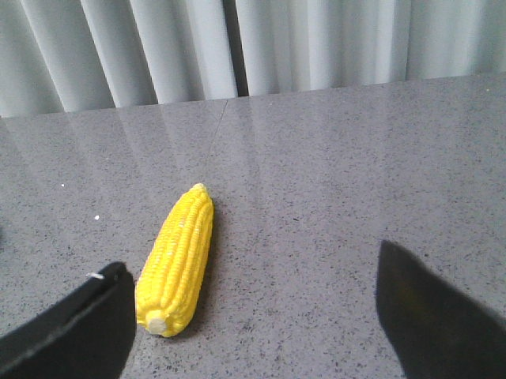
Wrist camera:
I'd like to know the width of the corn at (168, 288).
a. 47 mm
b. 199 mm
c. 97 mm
a
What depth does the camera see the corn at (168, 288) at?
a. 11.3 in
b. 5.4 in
a
